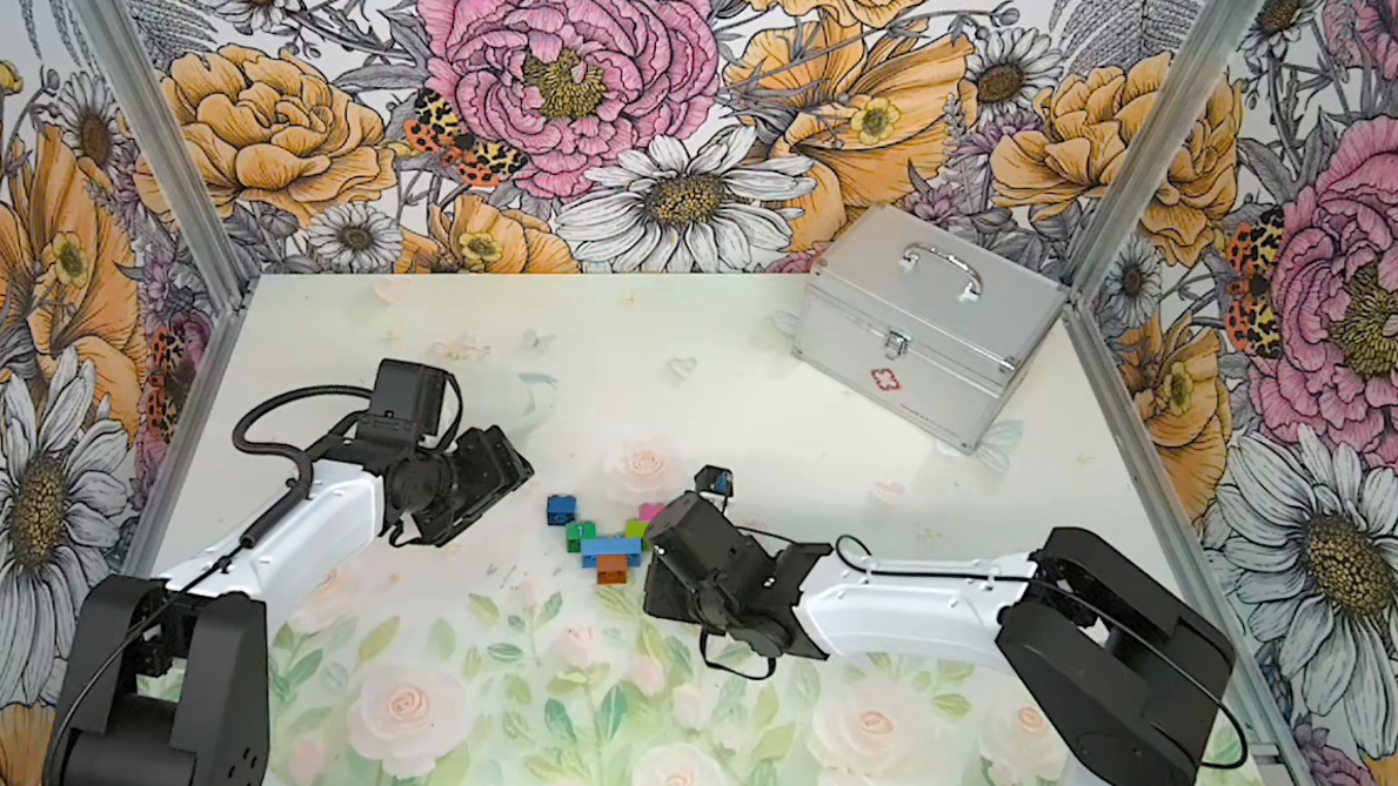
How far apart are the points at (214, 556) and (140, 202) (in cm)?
69.4
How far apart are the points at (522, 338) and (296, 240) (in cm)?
34.7
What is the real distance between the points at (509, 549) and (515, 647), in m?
0.11
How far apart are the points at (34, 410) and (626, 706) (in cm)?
64.1
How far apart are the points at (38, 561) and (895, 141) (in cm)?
104.6
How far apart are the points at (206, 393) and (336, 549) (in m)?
0.69
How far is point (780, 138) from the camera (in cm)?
109.7
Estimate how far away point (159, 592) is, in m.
0.48
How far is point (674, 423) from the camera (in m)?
1.11
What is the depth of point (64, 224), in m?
0.91
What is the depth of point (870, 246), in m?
1.06
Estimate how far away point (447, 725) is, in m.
0.86
